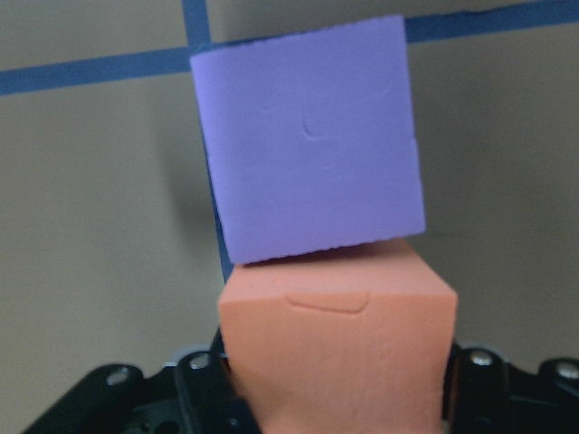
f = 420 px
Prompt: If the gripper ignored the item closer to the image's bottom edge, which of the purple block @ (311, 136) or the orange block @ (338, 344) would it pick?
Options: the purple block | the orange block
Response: the purple block

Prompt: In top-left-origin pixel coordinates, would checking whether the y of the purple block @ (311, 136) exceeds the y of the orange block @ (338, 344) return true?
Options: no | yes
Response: no

